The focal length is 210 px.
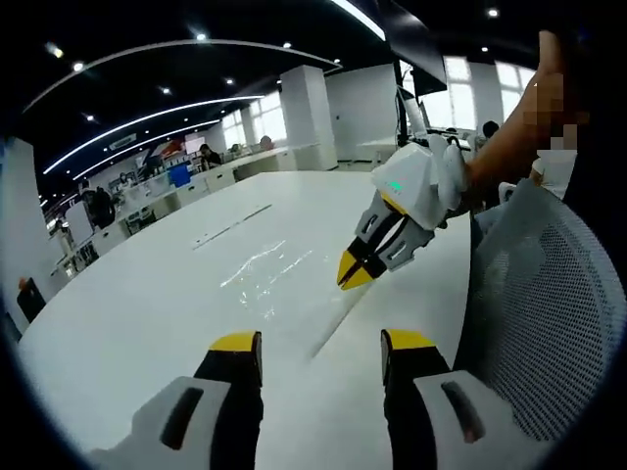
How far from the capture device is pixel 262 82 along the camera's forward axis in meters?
4.102

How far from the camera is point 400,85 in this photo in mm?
722

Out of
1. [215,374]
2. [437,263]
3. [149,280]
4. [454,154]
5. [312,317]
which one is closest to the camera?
[215,374]

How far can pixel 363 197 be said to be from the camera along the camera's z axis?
2.038 ft

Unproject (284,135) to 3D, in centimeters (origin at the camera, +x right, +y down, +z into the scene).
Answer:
(-88.1, -255.6, 481.4)

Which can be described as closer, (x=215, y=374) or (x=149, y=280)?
(x=215, y=374)

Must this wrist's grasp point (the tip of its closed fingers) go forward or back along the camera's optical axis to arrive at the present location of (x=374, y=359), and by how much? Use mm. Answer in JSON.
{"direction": "forward", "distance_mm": 64}

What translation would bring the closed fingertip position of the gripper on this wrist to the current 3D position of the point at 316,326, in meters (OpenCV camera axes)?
(0.000, 0.064, 0.119)

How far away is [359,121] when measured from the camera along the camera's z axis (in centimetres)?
424.3

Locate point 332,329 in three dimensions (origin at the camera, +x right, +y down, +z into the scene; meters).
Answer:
(0.016, 0.115, 0.235)

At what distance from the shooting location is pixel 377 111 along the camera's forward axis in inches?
153.51

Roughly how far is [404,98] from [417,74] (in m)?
0.901

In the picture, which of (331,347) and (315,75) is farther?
(315,75)

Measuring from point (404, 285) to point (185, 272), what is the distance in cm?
44.0

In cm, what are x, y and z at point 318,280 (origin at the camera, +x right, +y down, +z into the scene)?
(0.0, 7.0, 32.2)

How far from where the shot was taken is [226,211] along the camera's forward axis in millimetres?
725

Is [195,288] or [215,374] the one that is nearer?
[215,374]

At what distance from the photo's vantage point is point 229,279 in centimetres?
35.5

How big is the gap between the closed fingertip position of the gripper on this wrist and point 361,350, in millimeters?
120

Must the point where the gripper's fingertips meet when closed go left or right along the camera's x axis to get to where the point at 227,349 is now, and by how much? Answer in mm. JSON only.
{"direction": "left", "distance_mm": 41}

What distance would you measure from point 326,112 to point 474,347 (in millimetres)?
4682

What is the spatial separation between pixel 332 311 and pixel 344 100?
5229 mm

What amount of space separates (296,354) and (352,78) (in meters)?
5.379

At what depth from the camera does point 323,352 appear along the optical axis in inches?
8.23

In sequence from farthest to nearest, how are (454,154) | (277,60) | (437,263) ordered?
(277,60), (437,263), (454,154)

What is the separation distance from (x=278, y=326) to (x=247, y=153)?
503.1 cm

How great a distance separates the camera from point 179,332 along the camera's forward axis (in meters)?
0.244
